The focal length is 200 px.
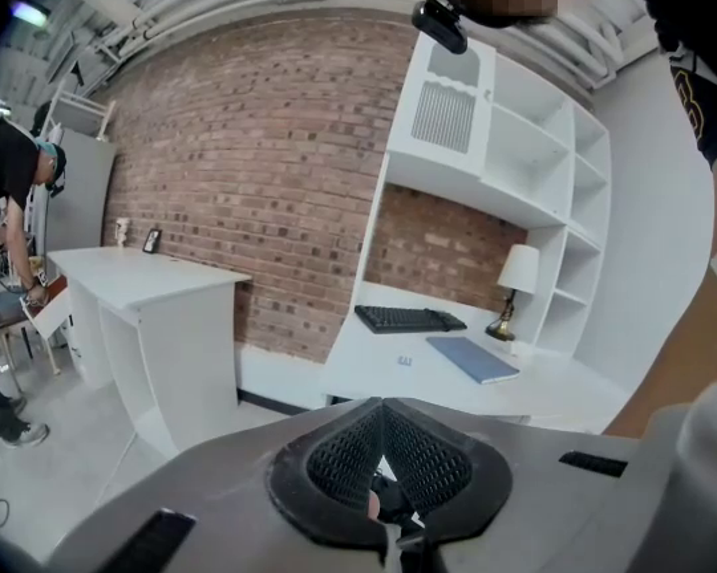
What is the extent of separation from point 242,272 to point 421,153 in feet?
3.030

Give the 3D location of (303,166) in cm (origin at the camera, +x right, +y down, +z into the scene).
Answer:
(-25.6, -54.8, 83.9)

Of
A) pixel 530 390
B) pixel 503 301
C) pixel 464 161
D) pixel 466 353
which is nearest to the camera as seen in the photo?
pixel 530 390

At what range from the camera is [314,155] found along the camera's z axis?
82.7cm

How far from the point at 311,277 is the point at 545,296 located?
97.6 cm

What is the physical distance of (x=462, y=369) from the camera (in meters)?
0.375

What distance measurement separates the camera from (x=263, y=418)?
96.7 centimetres

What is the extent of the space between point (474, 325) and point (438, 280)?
25.9 centimetres

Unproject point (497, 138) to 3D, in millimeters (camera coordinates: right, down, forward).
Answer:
(557, -629, 618)

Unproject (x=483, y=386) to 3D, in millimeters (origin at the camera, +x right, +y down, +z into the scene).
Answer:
(244, 196, 321)

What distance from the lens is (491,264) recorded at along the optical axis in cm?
83.8

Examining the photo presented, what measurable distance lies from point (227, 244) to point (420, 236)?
0.929 m

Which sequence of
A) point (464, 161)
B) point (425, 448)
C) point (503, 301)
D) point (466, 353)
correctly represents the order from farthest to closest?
point (503, 301), point (464, 161), point (466, 353), point (425, 448)

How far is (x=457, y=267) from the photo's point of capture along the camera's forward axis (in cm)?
85.5

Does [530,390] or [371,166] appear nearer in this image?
[530,390]

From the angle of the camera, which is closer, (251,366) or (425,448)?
(425,448)

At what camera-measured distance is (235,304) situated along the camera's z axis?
967 mm

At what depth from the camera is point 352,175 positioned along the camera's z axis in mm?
831

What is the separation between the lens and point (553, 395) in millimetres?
298

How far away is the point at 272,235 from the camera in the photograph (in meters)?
0.898

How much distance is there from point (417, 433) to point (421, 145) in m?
0.666

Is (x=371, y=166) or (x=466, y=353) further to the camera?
(x=371, y=166)

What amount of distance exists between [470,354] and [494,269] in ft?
1.985
